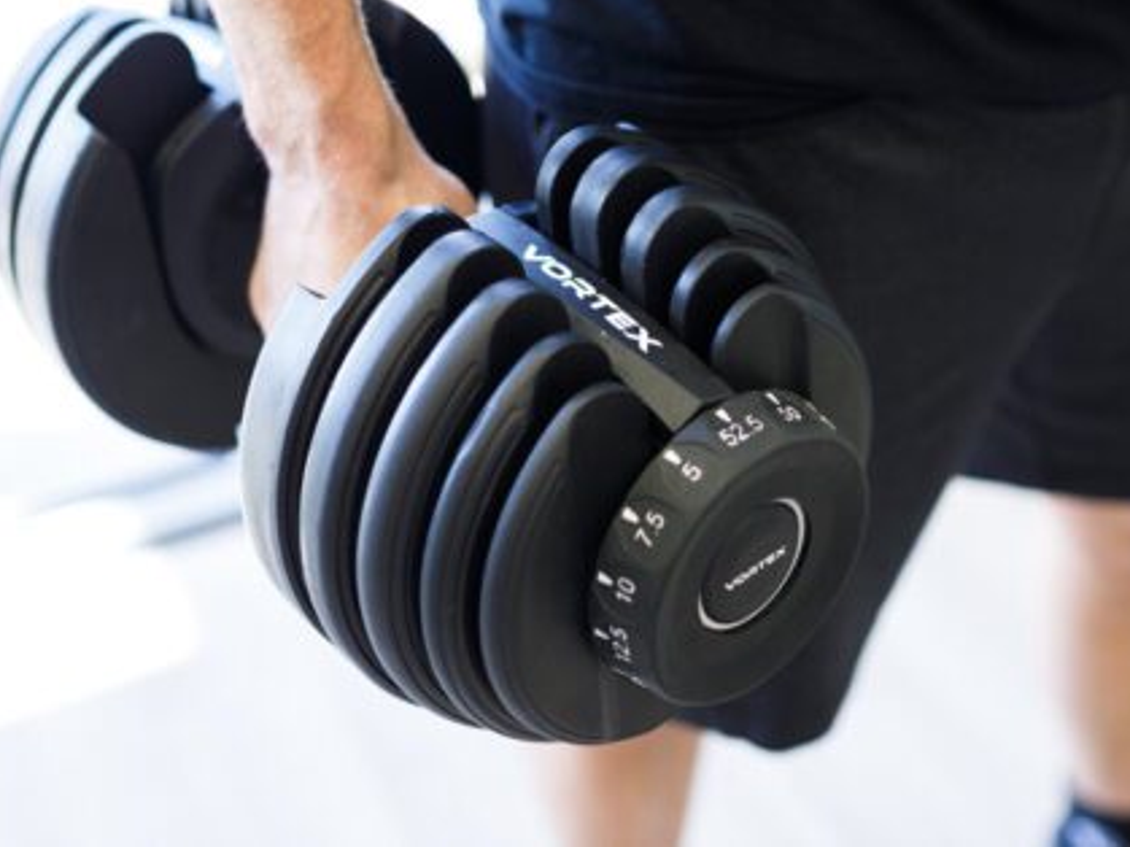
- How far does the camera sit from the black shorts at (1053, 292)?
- Estimated at 120.0 cm.
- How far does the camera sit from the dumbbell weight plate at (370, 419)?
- Estimated at 96.1 cm.
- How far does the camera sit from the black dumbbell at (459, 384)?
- Estimated at 95.0 cm.
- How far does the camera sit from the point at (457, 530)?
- Estimated at 95.3 cm.
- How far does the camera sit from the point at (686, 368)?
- Estimated at 98.3 cm.
